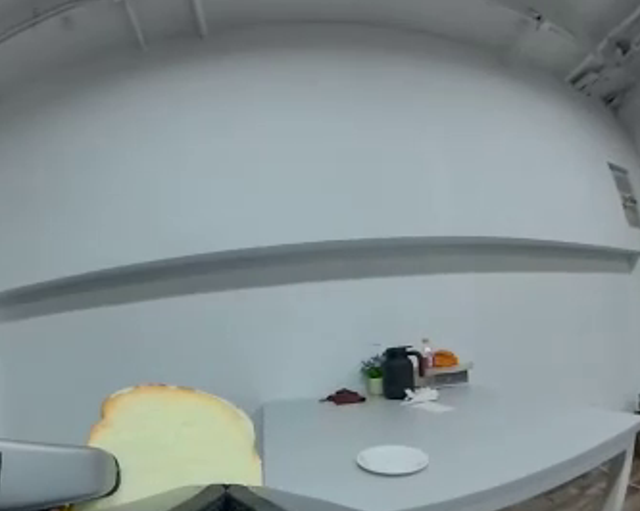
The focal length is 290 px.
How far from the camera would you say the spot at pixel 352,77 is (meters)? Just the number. 1.7
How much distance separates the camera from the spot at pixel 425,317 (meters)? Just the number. 1.5
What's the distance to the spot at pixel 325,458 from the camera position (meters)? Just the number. 0.6
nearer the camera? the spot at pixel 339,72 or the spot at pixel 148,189 spot at pixel 148,189
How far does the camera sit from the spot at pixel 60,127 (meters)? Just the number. 1.3
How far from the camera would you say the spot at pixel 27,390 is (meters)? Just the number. 0.9
